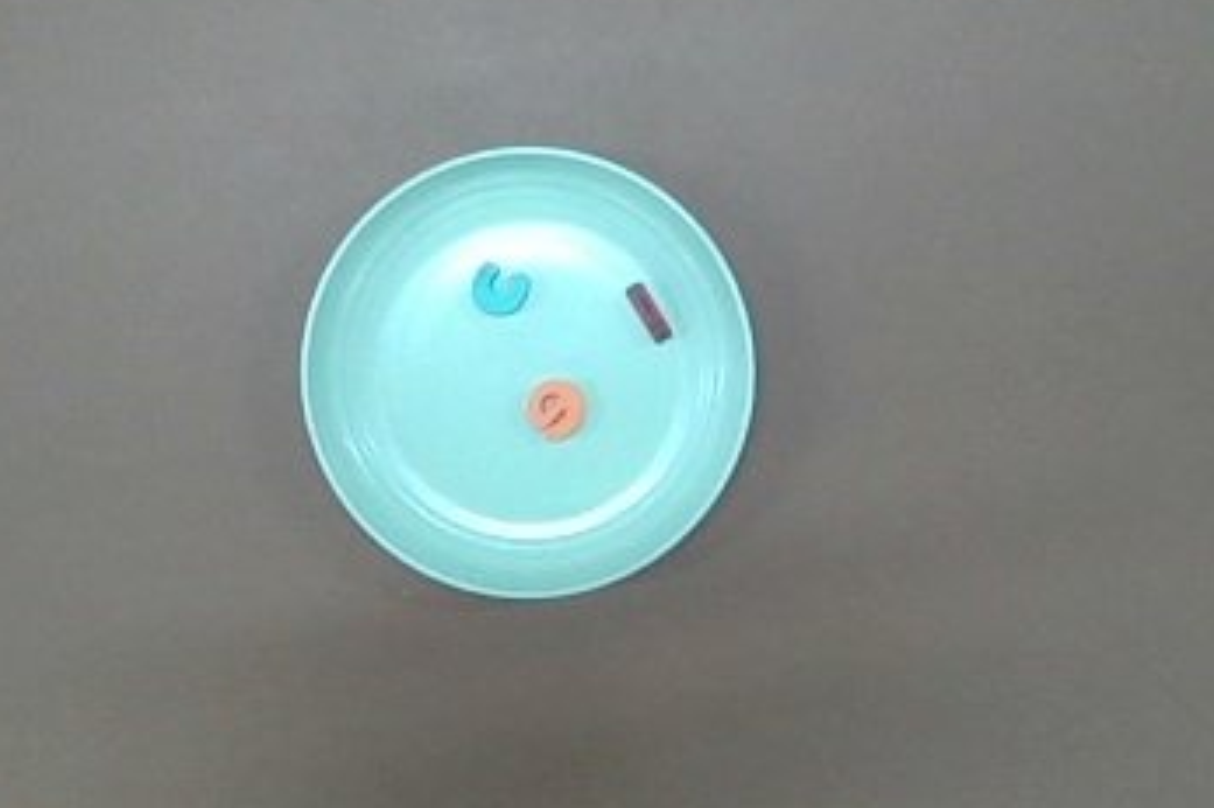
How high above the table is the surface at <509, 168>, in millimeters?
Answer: approx. 19 mm
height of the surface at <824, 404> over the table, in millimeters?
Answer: approx. 0 mm
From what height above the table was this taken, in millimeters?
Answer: approx. 614 mm
